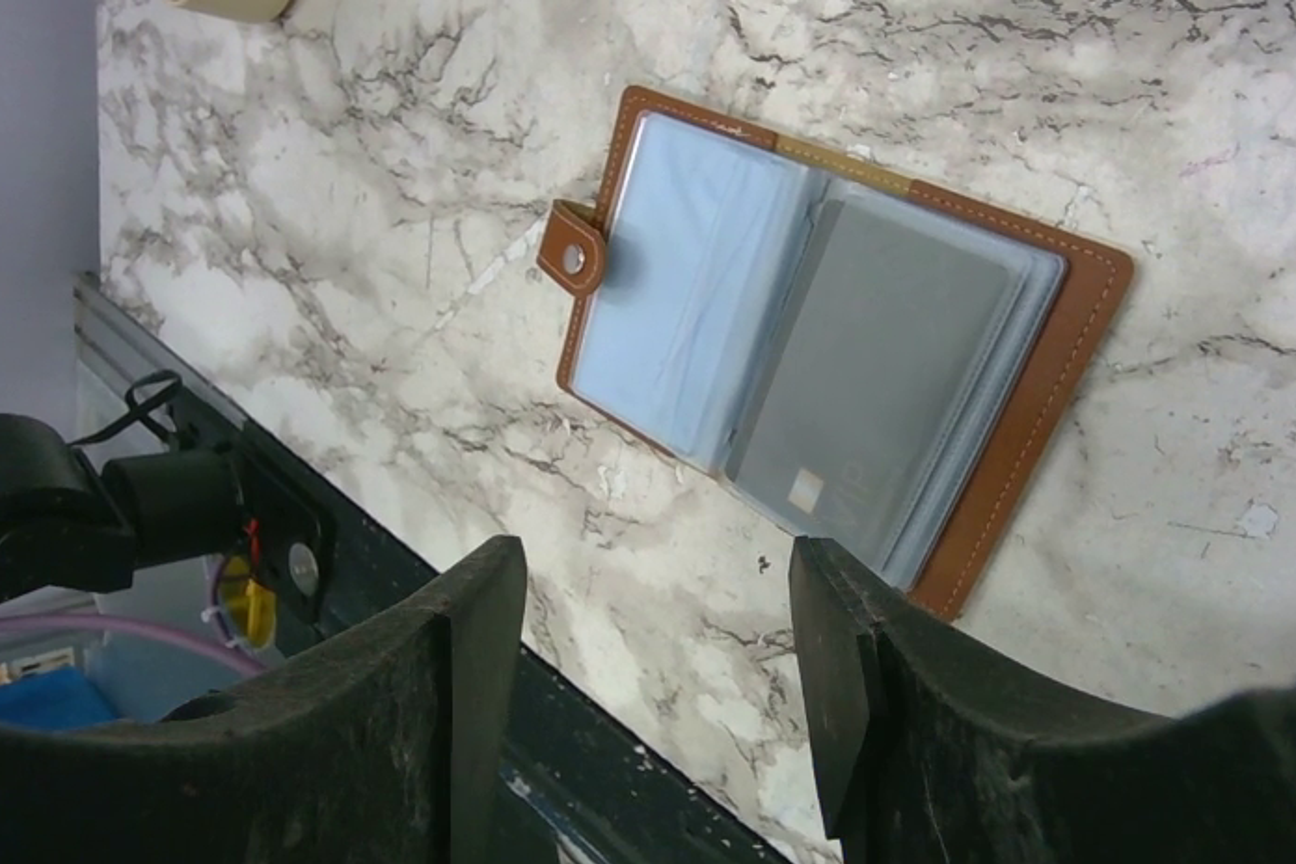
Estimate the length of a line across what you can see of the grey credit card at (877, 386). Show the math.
Real size ≈ 5.3 cm
Opposite edges: (772, 346), (951, 415)
Size in pixels = √((951 − 772)² + (415 − 346)²) = 192 px
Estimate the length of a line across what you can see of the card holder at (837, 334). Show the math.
Real size ≈ 9.7 cm
Opposite edges: (721, 480), (880, 170)
Size in pixels = √((880 − 721)² + (480 − 170)²) = 348 px
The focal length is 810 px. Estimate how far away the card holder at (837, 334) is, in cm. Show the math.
Distance from the camera = focal length × real size ÷ size in pixels = 810 × 9.7 ÷ 348 = 22.6 cm
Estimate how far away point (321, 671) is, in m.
0.084
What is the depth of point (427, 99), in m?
0.326
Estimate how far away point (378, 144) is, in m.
0.351
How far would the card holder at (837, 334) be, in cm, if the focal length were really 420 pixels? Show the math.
Distance from the camera = focal length × real size ÷ size in pixels = 420 × 9.7 ÷ 348 = 11.7 cm
